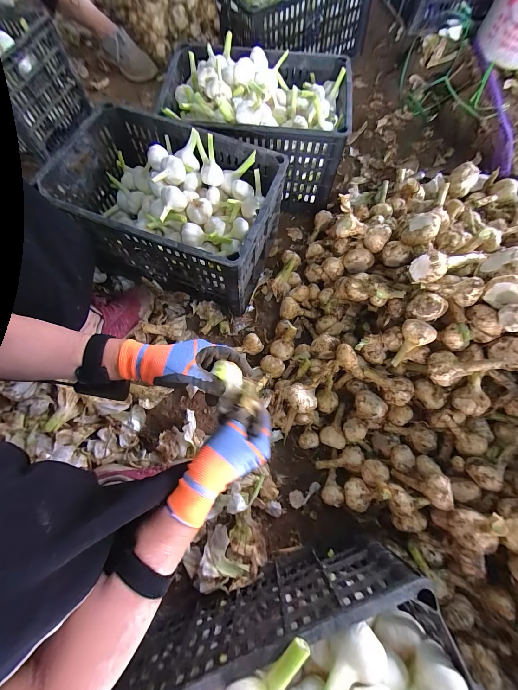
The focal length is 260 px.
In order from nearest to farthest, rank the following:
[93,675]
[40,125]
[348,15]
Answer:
[93,675] → [40,125] → [348,15]

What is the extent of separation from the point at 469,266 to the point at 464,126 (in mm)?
545

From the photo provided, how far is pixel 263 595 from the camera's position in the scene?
406mm

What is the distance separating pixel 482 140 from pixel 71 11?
4.252ft

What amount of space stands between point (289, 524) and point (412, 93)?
1.321 m

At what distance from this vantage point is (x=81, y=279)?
1.563 ft

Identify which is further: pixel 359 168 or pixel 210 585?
pixel 359 168

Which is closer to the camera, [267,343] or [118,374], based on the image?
[118,374]

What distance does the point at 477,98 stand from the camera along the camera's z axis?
0.723 metres

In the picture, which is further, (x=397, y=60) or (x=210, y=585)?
(x=397, y=60)

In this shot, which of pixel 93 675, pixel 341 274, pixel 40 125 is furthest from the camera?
pixel 40 125

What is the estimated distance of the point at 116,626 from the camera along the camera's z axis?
0.231 metres

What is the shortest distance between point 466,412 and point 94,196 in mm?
910

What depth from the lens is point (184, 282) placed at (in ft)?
2.034

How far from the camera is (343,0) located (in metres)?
0.760

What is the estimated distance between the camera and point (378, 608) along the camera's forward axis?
0.955 ft

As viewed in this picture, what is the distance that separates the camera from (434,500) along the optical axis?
0.417m

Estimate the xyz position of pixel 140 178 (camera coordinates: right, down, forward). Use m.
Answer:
(-0.274, -0.388, 0.602)

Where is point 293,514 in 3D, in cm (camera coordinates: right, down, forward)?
(6.9, 34.0, 51.9)

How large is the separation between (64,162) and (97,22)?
71.9 cm

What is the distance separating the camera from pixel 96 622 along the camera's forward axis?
23.1 cm

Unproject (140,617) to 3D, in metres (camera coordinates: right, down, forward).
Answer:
(-0.112, 0.258, 0.245)

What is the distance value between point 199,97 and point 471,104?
75.2 centimetres
